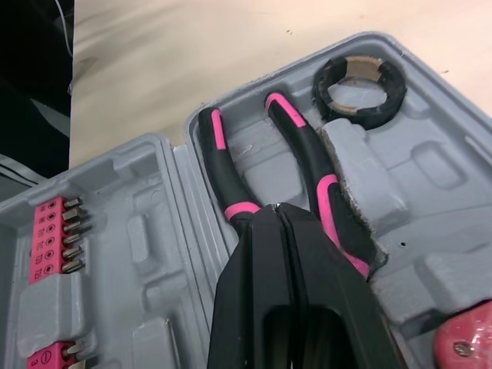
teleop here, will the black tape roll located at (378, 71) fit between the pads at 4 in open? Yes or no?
Yes.
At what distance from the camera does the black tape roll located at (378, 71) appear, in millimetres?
The camera is 159 mm from the black tape roll located at (378, 71).
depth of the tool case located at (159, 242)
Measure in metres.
Around 0.148 m.
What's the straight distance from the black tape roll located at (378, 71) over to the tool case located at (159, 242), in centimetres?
14.4 cm or so.
